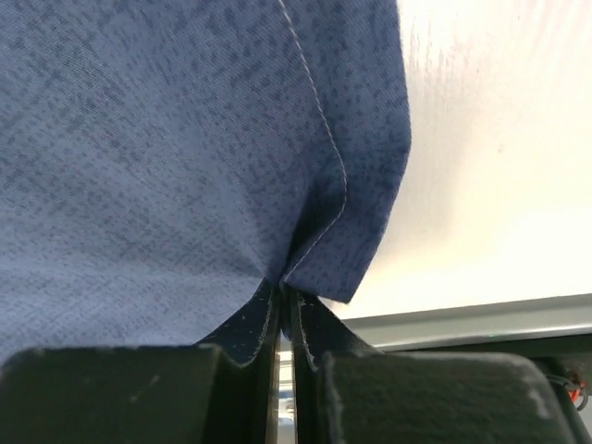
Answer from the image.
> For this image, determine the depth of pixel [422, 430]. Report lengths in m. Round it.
0.03 metres
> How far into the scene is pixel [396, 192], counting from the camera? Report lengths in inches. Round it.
4 inches
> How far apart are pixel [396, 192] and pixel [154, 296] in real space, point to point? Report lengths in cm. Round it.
11 centimetres
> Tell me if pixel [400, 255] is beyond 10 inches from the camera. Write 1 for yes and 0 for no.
0
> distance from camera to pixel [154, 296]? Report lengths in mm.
153 millimetres
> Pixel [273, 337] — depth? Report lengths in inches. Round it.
3 inches
